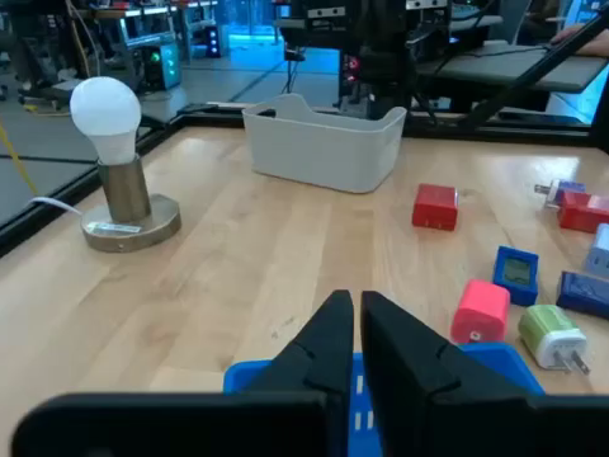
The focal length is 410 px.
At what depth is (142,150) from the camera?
25.15 inches

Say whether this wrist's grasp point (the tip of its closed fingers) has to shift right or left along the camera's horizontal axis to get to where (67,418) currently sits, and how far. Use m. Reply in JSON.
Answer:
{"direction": "left", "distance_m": 0.034}

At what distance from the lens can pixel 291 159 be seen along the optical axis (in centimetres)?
53.4

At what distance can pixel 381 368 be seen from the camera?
0.269 feet

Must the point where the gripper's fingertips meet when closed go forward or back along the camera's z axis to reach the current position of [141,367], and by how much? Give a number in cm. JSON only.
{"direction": "forward", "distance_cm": 17.4}

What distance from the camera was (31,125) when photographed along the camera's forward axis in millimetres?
3627

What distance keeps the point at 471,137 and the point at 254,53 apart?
487.3 cm

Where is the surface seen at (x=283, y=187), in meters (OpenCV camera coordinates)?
(-0.027, -0.054, 0.538)

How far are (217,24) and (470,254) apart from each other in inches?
208.86

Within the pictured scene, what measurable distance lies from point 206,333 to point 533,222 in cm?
37.4

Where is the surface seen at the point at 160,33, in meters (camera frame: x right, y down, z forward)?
(-1.589, -2.152, 4.574)

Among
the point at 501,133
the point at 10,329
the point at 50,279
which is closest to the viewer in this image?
the point at 10,329

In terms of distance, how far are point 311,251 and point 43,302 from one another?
0.235 m

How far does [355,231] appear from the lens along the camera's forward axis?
0.440 meters

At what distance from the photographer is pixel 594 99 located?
0.744 meters

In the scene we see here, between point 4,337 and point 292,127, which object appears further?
point 292,127

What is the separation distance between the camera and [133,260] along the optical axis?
39.3 centimetres

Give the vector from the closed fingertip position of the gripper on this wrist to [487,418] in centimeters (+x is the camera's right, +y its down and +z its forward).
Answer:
(0.6, 0.0, -6.7)

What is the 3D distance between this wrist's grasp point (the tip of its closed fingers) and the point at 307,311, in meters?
0.227

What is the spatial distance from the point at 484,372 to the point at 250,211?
1.412ft

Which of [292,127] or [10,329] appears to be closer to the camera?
[10,329]

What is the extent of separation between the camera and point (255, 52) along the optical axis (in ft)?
16.617

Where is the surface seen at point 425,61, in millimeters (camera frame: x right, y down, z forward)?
(291, -400, 977)

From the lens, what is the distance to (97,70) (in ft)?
14.121

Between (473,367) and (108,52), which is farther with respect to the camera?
(108,52)

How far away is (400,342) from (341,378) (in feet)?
0.055

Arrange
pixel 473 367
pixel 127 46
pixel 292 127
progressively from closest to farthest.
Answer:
pixel 473 367, pixel 292 127, pixel 127 46
